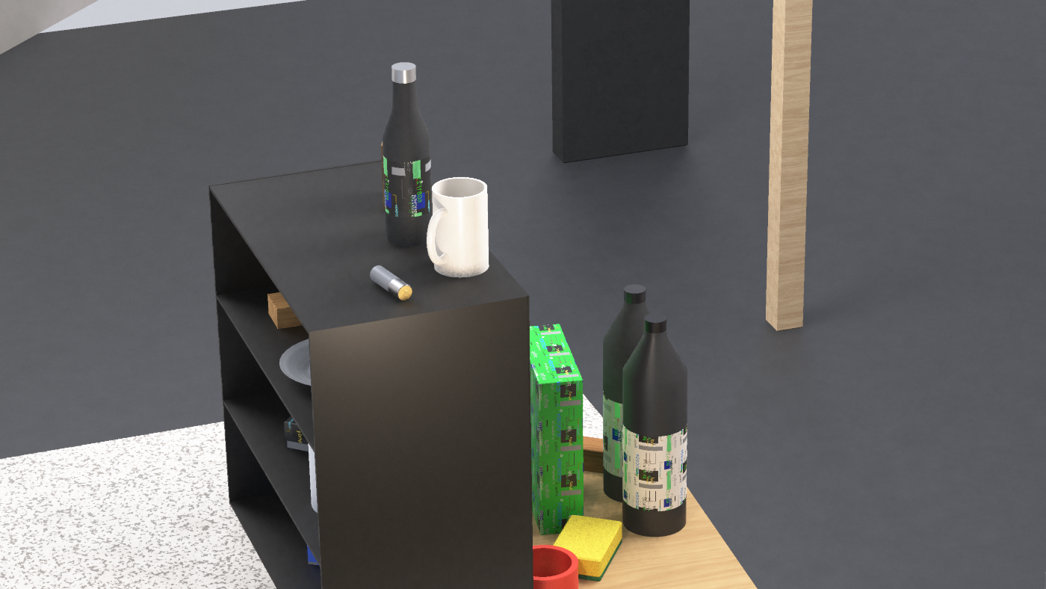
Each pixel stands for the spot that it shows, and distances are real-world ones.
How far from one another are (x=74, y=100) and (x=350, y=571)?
431.0cm

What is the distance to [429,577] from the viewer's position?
11.637ft

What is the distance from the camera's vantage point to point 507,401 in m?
3.48

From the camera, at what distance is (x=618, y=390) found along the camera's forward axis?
3894mm

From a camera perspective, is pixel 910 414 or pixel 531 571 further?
pixel 910 414

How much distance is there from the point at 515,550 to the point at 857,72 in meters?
4.34

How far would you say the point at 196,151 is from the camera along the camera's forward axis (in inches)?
285.71

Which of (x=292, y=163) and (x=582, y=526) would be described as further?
(x=292, y=163)

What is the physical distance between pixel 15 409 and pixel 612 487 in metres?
2.30

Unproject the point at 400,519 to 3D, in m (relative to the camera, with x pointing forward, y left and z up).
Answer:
(3.499, 0.152, -0.279)

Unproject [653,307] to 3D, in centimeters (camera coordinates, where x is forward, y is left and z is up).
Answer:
(635.2, -29.3, -2.9)

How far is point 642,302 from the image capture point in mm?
3867

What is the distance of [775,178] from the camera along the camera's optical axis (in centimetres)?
610.2

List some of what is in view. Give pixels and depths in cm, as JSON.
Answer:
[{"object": "sponge", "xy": [591, 544], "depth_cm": 379.2}]

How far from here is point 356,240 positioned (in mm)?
3601

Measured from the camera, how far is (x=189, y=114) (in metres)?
7.50

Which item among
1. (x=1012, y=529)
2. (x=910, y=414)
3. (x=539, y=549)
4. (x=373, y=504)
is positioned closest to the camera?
(x=373, y=504)

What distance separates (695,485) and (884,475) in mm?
379
